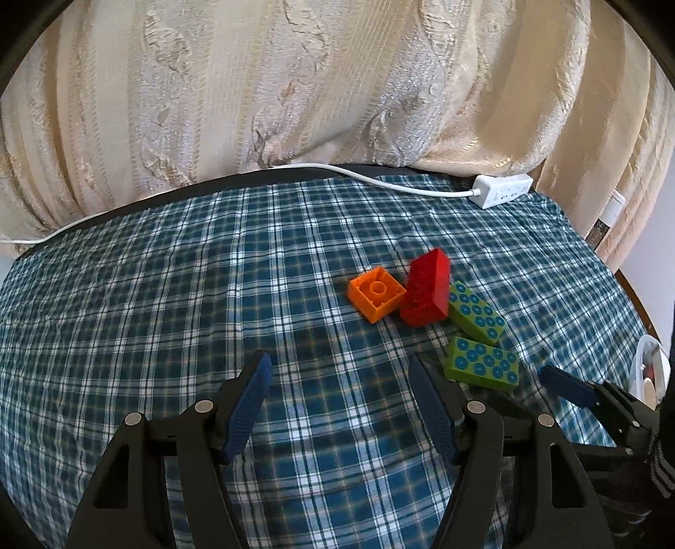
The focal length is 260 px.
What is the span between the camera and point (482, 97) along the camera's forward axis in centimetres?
29.4

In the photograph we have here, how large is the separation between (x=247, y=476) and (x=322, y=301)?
142mm

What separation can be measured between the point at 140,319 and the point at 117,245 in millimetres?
147

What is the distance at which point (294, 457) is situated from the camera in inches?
5.07

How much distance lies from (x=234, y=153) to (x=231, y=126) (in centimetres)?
4.2

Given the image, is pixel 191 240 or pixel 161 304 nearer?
pixel 161 304

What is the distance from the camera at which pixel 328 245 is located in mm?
250

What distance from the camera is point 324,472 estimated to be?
4.89 inches

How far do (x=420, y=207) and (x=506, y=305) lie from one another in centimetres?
16.3

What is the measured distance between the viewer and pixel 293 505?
0.11 meters

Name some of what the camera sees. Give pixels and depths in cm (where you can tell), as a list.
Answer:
- red long brick (426, 287): 18.4 cm
- orange square brick (376, 292): 19.8 cm
- white power strip (502, 191): 32.5 cm
- clear container (652, 372)

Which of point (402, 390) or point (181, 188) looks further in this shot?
point (181, 188)

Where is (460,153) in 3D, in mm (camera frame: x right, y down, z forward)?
(192, -208, 339)

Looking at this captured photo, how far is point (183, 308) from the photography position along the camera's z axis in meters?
0.19

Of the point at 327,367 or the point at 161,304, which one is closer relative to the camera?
the point at 327,367

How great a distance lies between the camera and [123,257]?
0.23 m

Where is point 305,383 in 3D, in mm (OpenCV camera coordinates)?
(-22, 64, 163)

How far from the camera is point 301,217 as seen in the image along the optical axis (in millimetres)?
278
